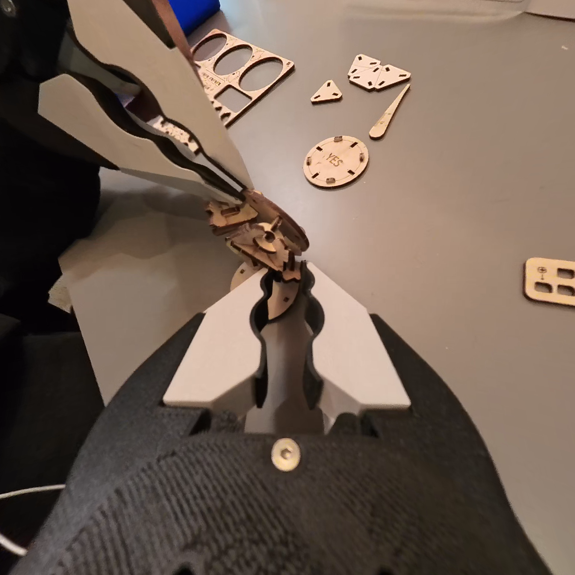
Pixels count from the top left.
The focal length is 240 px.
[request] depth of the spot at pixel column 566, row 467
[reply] approx. 107 millimeters
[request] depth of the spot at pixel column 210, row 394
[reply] approx. 65 millimeters
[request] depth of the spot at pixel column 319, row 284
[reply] approx. 112 millimeters
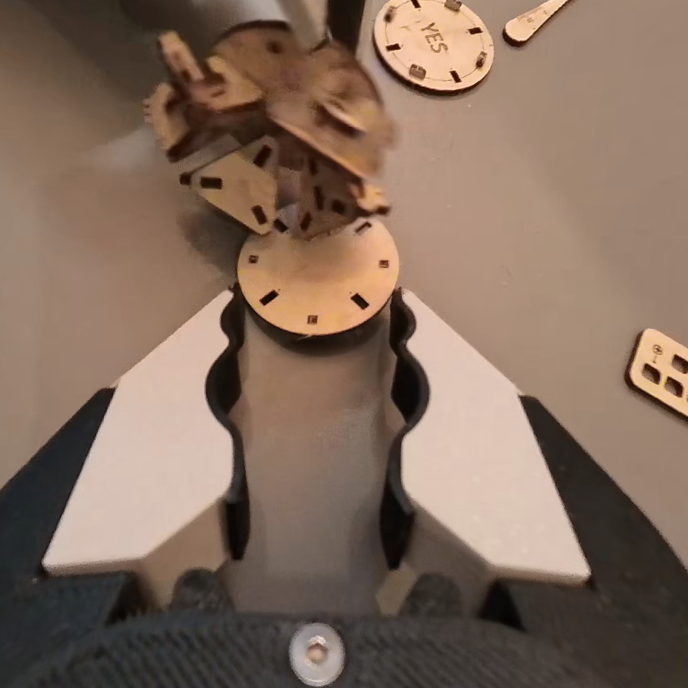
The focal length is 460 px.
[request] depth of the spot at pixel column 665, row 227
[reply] approx. 198 millimeters
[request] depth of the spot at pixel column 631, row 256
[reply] approx. 190 millimeters
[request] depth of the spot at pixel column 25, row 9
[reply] approx. 166 millimeters
